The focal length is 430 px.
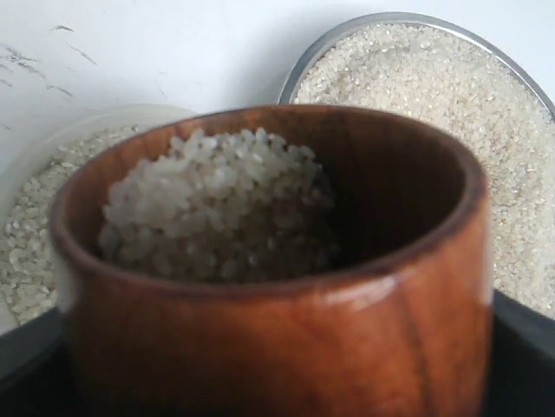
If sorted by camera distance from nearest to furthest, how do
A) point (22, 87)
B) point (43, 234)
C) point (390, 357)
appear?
1. point (390, 357)
2. point (43, 234)
3. point (22, 87)

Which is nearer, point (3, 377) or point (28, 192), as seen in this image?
point (3, 377)

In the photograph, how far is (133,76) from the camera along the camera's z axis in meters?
0.25

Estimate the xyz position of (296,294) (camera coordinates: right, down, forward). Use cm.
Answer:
(0.2, 1.3, 5.4)

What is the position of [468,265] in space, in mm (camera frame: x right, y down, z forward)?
(29, 11, 66)

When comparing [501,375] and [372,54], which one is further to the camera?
[372,54]

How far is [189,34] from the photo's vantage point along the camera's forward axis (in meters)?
0.27

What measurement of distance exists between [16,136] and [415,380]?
0.726 ft

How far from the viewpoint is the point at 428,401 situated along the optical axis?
0.218 ft

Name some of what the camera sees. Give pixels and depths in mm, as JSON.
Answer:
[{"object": "wooden cup", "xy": [277, 296], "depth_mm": 53}]

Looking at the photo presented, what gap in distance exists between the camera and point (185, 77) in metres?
0.26

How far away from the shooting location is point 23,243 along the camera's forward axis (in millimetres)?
165

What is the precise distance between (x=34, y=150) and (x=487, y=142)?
0.845 feet

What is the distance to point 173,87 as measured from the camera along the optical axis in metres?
0.25

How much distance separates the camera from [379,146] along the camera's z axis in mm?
103

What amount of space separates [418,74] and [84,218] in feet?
0.77

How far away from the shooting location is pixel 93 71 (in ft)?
0.78

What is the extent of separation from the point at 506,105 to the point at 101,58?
259 millimetres
